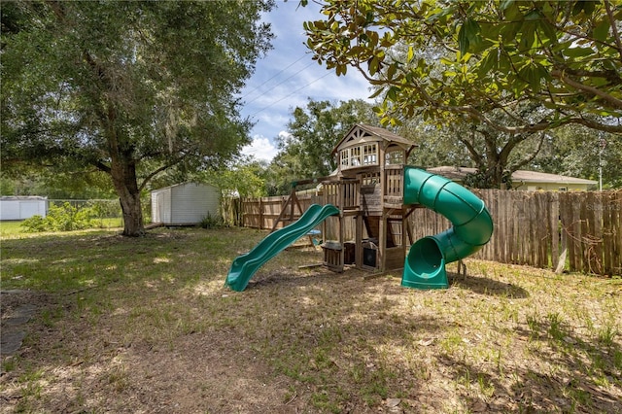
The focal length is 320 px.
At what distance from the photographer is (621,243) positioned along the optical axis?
16.3 feet

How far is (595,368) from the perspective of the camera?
99.4 inches

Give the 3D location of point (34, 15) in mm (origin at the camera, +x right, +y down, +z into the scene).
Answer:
(-4369, -3033, 5020)

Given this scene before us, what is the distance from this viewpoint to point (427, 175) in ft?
17.6

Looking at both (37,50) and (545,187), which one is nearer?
(37,50)

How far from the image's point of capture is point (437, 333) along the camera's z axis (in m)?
3.21

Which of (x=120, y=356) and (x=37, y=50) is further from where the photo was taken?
(x=37, y=50)

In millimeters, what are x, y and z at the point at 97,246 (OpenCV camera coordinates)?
(-6091, 1124, 9070)

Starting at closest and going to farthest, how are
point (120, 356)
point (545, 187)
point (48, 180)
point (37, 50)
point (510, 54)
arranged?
point (510, 54), point (120, 356), point (37, 50), point (48, 180), point (545, 187)

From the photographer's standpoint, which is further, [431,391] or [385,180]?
[385,180]

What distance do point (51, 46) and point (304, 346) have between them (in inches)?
200

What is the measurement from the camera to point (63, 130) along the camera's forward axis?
311 inches

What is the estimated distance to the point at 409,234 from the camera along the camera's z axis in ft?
22.0

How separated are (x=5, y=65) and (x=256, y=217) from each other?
1033 cm

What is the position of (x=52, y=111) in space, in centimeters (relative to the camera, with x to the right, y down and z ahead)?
(-565, -210, 695)

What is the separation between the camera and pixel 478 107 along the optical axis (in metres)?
2.97

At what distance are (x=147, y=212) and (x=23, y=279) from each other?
14498mm

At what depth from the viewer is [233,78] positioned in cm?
593

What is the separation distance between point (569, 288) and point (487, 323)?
87.4 inches

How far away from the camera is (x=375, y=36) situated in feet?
6.70

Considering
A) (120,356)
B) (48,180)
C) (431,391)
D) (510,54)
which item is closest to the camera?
(510,54)

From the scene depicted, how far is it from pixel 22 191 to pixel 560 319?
199 feet

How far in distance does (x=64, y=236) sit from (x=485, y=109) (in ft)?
45.4
